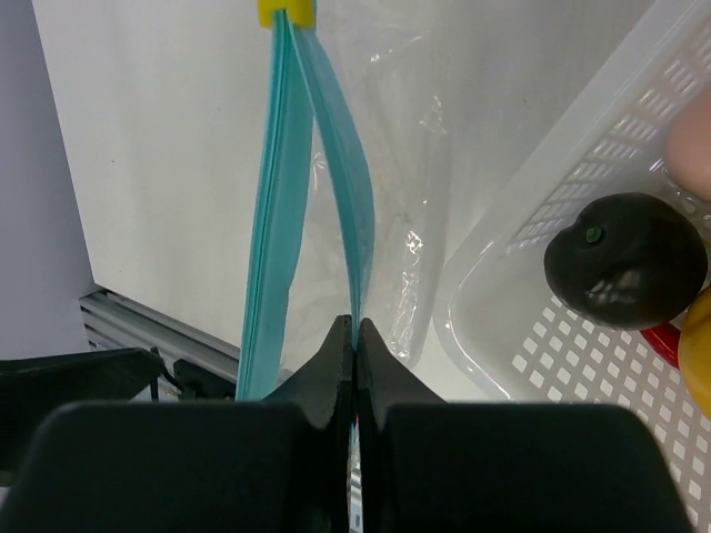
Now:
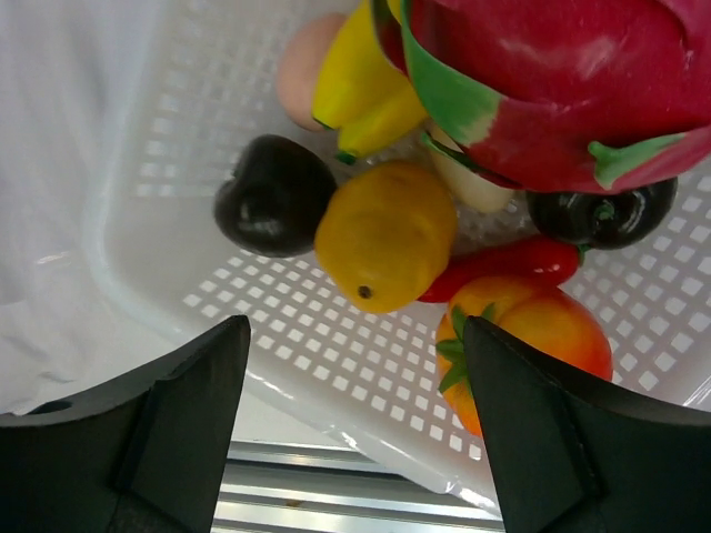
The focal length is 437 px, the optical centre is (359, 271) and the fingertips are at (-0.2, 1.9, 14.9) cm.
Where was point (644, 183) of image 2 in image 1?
out of view
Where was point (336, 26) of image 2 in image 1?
out of view
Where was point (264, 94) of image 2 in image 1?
[645, 142]
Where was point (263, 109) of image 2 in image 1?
[635, 157]
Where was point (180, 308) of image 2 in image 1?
[512, 373]
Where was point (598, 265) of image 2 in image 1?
out of view
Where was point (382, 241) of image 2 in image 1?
out of view
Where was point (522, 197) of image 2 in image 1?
out of view
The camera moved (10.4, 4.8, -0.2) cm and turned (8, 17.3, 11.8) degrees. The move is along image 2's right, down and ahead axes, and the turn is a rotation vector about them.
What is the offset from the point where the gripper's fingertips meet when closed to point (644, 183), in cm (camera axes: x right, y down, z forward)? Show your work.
In image 1: out of view, so can't triangulate
Estimated depth ≈ 13.3 cm
Right of the camera = (x − centre x) × depth / focal length = (644 − 359) × 13.3 / 437 = 8.7 cm
Down from the camera = (y − centre y) × depth / focal length = (183 − 271) × 13.3 / 437 = -2.7 cm
Offset = (right, down, depth) − fingertips = (8.7, -2.7, 13.3) − (-0.2, 1.9, 14.9) = (8.9, -4.6, -1.6) cm
Between the fingers? no
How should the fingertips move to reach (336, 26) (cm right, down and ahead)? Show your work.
In image 1: out of view, so can't triangulate
Estimated depth ≈ 20.9 cm
Right of the camera ≈ -1.2 cm
Down from the camera ≈ -11.9 cm
Offset = (right, down, depth) − fingertips = (-1.2, -11.9, 20.9) − (-0.2, 1.9, 14.9) = (-1.0, -13.8, 6.0) cm
Between the fingers? no
